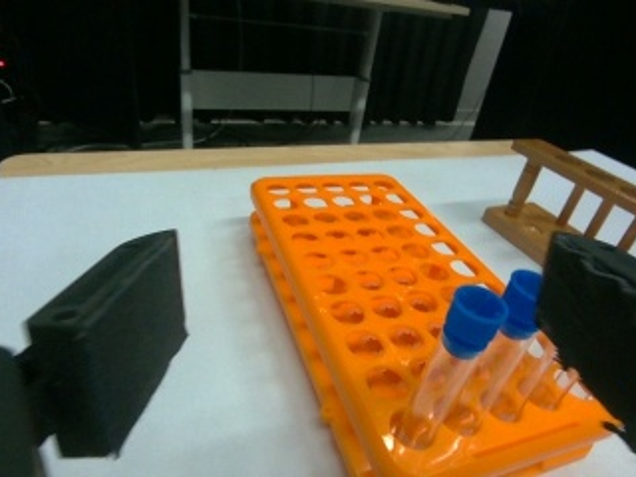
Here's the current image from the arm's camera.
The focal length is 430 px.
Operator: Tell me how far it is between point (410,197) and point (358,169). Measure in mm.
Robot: 158 mm
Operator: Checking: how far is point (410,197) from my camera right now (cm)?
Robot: 34.3 cm
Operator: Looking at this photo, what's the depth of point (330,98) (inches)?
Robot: 75.6 in
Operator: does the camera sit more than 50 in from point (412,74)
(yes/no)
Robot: Yes
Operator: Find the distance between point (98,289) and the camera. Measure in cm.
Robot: 6.9 cm
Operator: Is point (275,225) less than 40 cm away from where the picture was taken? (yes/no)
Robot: Yes
